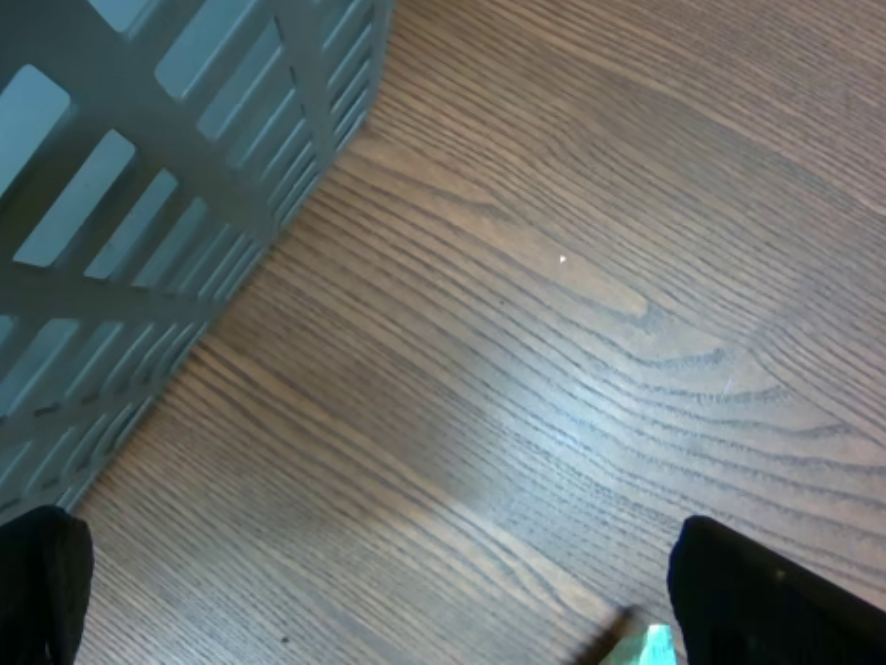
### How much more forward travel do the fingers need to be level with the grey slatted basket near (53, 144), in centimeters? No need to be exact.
roughly 3 cm

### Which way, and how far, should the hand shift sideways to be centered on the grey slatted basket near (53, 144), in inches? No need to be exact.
left: 2 in

